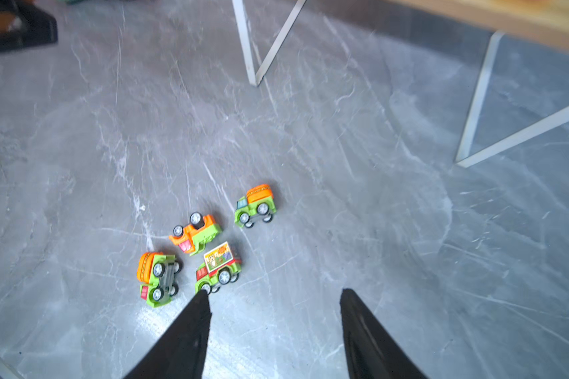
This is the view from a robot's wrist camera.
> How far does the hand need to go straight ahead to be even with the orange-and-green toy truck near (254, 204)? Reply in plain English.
Counting only the direction the gripper points, the orange-and-green toy truck near (254, 204) is ahead of the jaw tips by 14.9 centimetres.
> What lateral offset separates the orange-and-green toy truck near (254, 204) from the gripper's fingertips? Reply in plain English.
Seen from the wrist camera, the orange-and-green toy truck near (254, 204) is offset from the fingertips by 2.5 centimetres left.
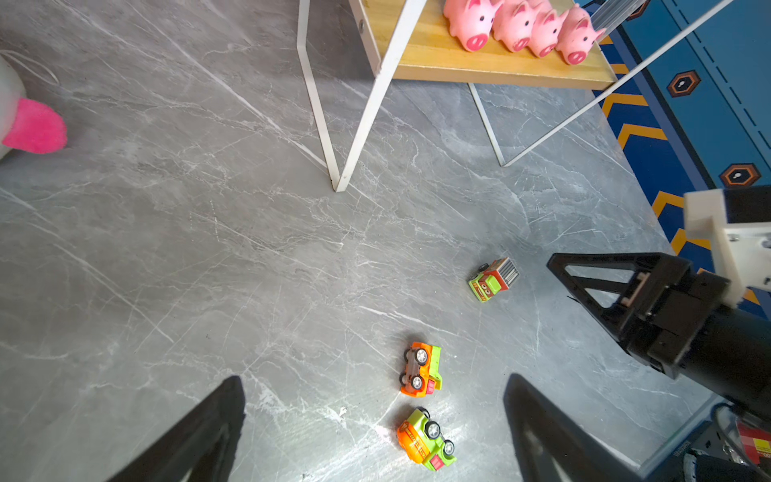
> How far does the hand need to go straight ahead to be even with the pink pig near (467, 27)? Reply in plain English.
Counting only the direction the gripper points, the pink pig near (467, 27) is ahead of the jaw tips by 17.9 centimetres.
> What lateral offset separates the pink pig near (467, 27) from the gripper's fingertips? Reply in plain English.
Seen from the wrist camera, the pink pig near (467, 27) is offset from the fingertips by 6.6 centimetres right.
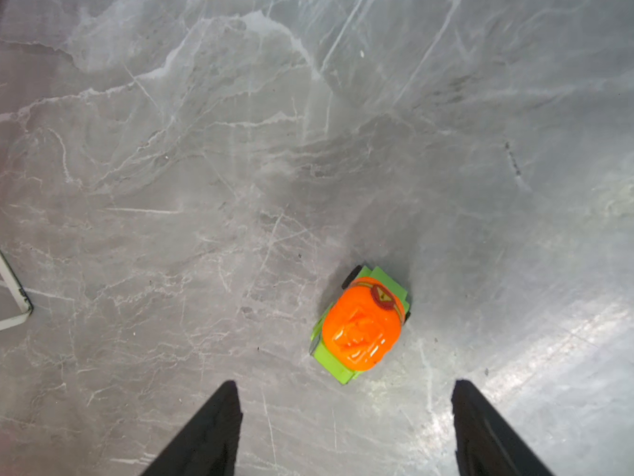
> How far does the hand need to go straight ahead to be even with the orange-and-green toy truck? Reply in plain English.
Counting only the direction the gripper points, the orange-and-green toy truck is ahead of the jaw tips by 2.6 centimetres.
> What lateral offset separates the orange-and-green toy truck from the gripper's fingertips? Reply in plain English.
Seen from the wrist camera, the orange-and-green toy truck is offset from the fingertips by 0.3 centimetres right.
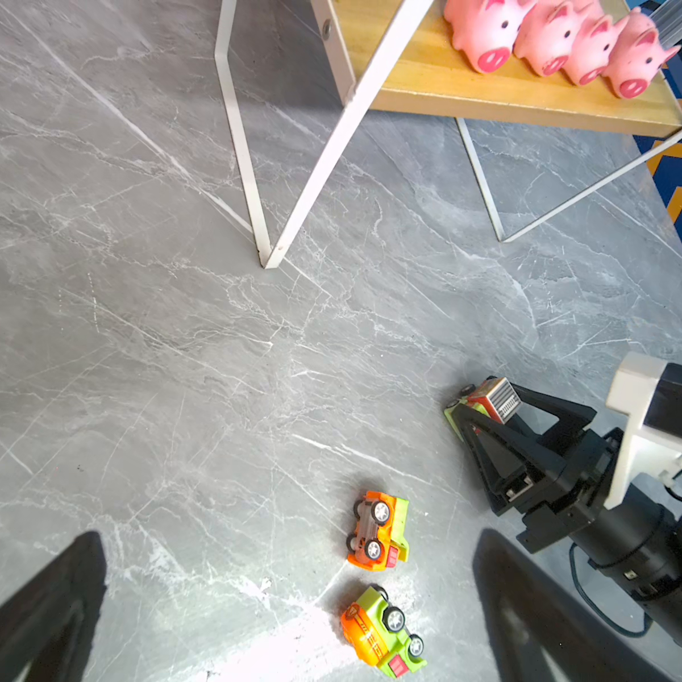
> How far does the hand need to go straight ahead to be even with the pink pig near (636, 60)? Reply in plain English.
Counting only the direction the gripper points, the pink pig near (636, 60) is ahead of the jaw tips by 22.0 centimetres.
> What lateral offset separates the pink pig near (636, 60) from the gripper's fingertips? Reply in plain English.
Seen from the wrist camera, the pink pig near (636, 60) is offset from the fingertips by 21.3 centimetres right.
